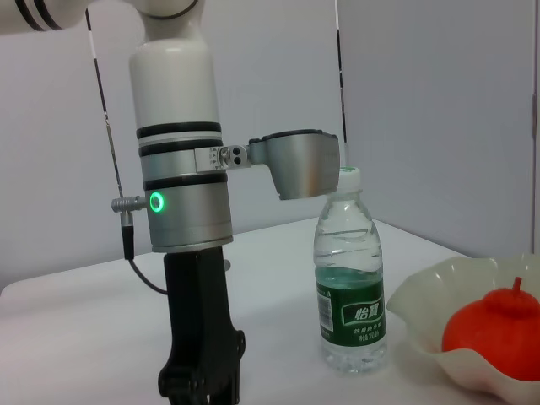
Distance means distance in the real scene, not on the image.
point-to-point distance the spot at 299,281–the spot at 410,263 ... 6 inches.
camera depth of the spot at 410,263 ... 27 inches.
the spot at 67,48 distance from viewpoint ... 30 inches.
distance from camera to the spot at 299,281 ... 26 inches.
